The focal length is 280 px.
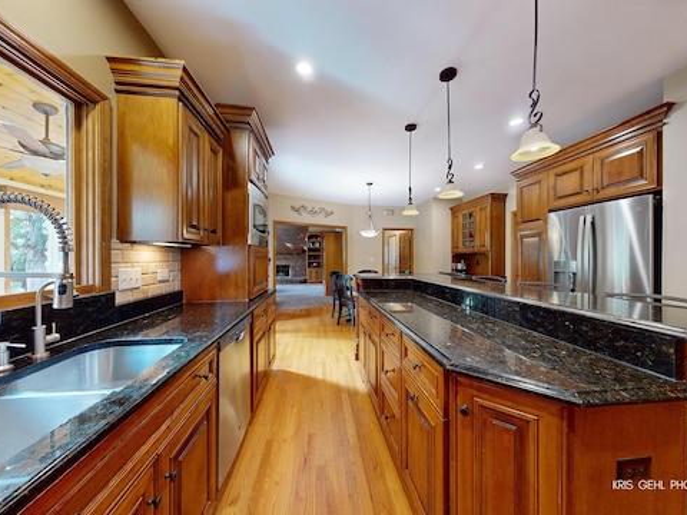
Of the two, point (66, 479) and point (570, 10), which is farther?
point (570, 10)

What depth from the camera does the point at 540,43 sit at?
1.83 m

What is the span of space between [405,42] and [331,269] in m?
7.96

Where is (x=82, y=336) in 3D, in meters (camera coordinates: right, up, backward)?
(-1.23, -0.38, -1.32)

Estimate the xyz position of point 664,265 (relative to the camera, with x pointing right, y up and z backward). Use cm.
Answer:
(254, -6, -213)

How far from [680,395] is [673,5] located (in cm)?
221

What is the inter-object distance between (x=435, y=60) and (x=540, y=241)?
252 centimetres

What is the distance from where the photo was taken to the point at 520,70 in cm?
207

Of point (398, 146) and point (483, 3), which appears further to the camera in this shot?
point (398, 146)

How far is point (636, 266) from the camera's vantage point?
2279 mm

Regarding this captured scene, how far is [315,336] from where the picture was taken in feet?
14.1

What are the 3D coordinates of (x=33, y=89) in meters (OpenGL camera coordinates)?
(-1.42, 0.77, -1.29)

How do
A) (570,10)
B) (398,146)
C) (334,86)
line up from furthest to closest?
(398,146) → (334,86) → (570,10)

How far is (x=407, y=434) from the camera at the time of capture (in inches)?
54.5

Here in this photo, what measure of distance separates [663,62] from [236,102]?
3.40 metres

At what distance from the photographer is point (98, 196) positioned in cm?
148

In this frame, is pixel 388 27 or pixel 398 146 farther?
pixel 398 146

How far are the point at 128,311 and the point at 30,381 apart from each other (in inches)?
27.8

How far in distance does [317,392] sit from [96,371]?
172 centimetres

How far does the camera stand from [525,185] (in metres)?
3.52

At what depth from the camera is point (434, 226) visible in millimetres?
6345

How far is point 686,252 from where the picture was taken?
6.61 feet

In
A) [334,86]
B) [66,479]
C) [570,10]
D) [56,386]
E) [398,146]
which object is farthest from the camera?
[398,146]
